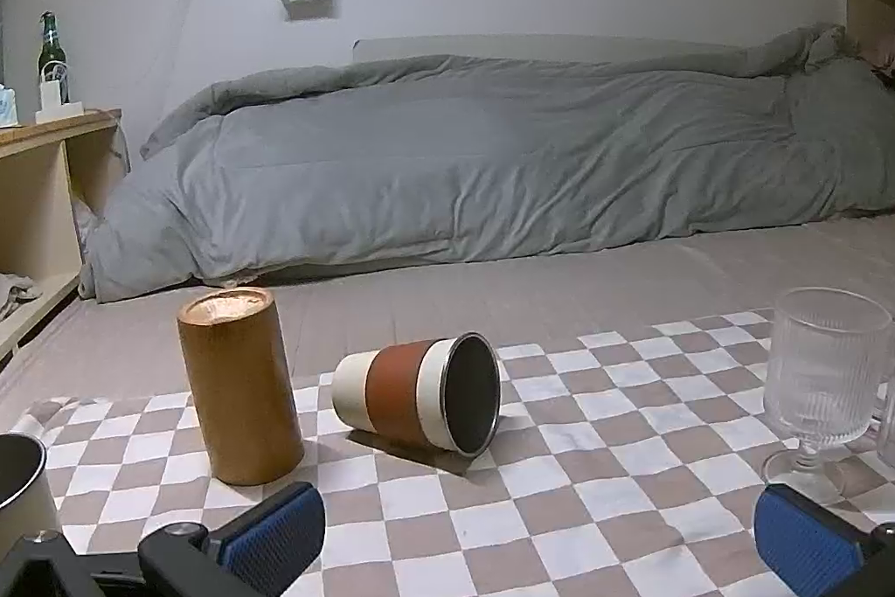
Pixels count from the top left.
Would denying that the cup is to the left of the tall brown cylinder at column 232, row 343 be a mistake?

No

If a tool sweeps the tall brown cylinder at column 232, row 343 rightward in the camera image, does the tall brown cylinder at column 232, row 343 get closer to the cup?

Yes

